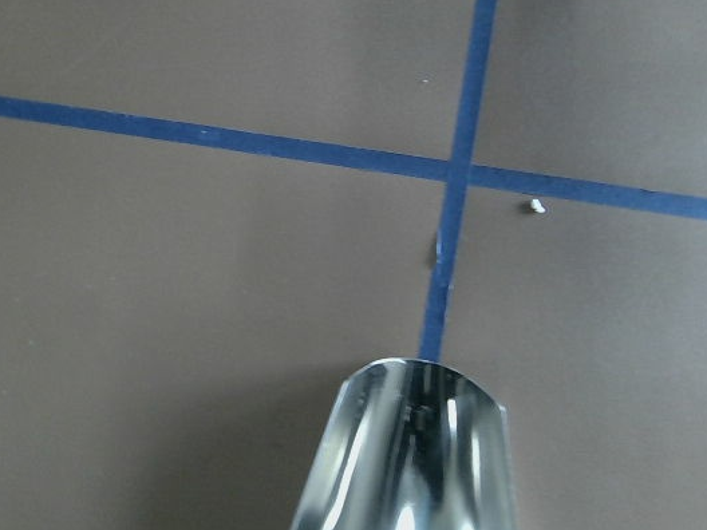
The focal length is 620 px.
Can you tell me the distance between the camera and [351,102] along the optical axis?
296 mm

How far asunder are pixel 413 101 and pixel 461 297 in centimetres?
9.6

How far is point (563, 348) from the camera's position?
0.28 metres

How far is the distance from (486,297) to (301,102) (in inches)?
5.03

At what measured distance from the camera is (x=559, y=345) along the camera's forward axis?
285 mm

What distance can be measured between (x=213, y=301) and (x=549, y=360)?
0.16 metres

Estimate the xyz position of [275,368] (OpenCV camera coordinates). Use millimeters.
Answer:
(-36, 48, 288)

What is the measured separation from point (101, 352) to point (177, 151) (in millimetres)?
102

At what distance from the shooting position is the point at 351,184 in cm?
29.4

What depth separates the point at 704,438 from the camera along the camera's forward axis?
0.28 meters

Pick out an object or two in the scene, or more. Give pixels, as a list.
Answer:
- shiny metal scoop (405, 486)

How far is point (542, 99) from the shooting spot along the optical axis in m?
0.29

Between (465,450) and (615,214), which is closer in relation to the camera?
(465,450)

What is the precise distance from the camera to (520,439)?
0.28 meters

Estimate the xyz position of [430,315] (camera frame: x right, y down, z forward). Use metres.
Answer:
(0.036, 0.023, 0.288)

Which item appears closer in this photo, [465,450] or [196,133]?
[465,450]

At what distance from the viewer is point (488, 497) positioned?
26.5 cm
